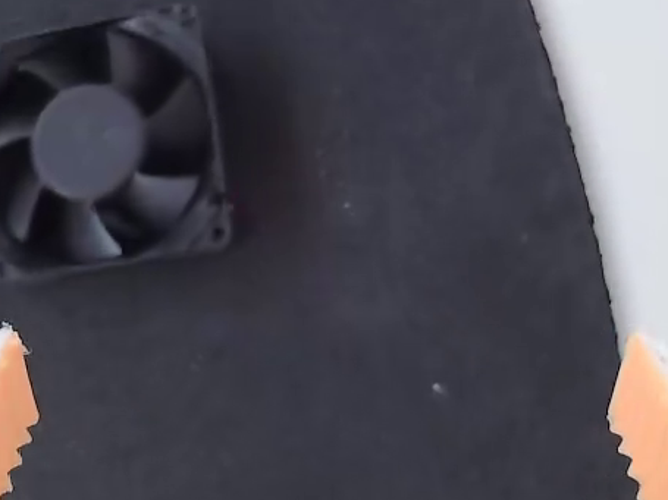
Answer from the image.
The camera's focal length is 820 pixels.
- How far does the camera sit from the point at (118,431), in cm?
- 29.7 centimetres.
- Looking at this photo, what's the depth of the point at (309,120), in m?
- 0.316 metres.
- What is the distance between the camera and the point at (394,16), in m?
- 0.324 metres.
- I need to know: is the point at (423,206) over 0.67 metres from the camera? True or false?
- False.
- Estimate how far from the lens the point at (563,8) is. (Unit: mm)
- 347 millimetres.
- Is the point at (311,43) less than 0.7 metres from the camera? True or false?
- True.
